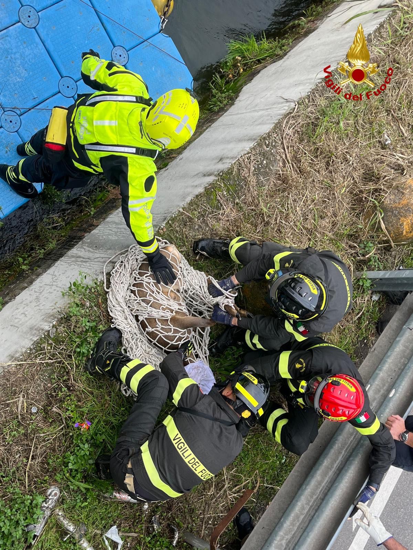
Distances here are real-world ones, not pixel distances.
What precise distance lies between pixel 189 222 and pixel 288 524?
9.18ft

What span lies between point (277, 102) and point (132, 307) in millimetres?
2630

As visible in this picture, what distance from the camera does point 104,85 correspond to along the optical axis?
252 centimetres

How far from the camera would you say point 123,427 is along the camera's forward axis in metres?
2.61

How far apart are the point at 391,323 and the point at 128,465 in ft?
10.0

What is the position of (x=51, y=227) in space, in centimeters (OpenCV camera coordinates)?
(-158, -48, 359)

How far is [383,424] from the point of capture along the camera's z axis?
3.26m

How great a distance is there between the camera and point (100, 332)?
2.92m

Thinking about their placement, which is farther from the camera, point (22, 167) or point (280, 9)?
point (280, 9)

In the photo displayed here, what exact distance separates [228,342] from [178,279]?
0.90 metres

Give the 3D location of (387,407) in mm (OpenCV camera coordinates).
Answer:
(1710, 1260, 3336)

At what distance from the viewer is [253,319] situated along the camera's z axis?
9.78ft

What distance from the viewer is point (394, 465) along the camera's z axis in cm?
323

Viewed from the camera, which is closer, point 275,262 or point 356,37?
point 275,262

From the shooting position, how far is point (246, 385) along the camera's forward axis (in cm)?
262

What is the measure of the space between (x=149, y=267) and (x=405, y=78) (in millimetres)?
3924

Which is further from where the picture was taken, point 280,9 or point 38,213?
point 280,9

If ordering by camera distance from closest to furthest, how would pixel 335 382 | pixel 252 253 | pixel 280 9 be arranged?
1. pixel 335 382
2. pixel 252 253
3. pixel 280 9

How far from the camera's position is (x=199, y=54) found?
14.5 ft

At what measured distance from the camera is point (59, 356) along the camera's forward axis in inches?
108

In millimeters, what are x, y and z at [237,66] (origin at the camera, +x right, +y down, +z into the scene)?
(402, -2691, 4539)

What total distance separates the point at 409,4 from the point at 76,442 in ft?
19.0

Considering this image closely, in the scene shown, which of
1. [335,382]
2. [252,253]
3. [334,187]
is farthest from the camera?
[334,187]
